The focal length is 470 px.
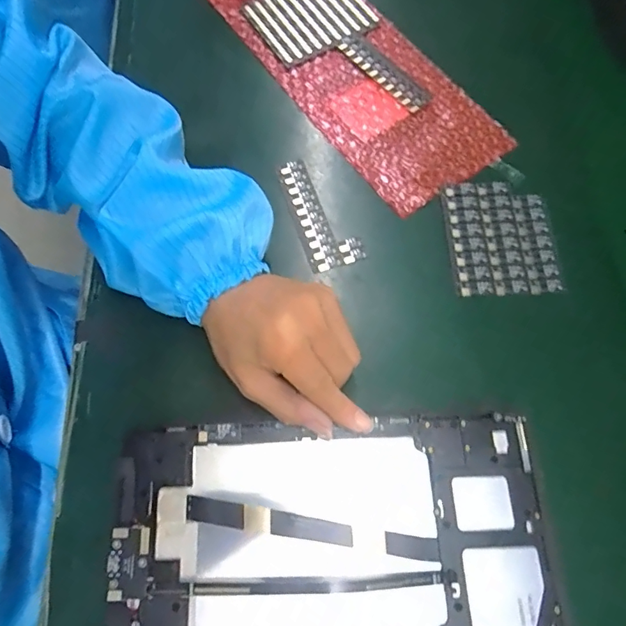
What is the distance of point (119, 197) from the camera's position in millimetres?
282

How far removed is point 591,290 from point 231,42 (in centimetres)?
36.8

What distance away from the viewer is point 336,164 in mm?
389

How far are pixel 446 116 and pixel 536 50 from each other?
28.8 centimetres

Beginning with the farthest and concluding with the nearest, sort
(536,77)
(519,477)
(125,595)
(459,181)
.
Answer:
(536,77)
(459,181)
(519,477)
(125,595)

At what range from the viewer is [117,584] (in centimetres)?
23.7

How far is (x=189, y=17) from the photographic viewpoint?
1.482ft

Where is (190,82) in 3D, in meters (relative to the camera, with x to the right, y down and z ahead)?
(-0.110, -0.203, 0.426)

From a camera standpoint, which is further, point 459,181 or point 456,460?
point 459,181

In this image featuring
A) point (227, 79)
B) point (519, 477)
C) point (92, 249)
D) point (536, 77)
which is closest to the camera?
point (519, 477)

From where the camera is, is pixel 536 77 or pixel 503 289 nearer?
pixel 503 289

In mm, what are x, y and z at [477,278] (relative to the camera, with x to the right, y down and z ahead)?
(117, -24, 344)

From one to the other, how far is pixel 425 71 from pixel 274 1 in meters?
0.16

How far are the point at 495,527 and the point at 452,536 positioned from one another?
0.03 m

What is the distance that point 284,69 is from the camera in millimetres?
418

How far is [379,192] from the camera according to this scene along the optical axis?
37.2 cm

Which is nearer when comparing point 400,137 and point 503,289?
point 503,289

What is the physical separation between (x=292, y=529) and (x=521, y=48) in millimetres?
621

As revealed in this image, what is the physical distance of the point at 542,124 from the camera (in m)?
0.66

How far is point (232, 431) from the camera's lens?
0.27 metres

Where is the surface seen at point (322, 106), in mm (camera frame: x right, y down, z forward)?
(7, -170, 403)

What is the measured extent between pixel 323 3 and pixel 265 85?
105 mm

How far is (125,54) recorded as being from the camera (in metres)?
0.42
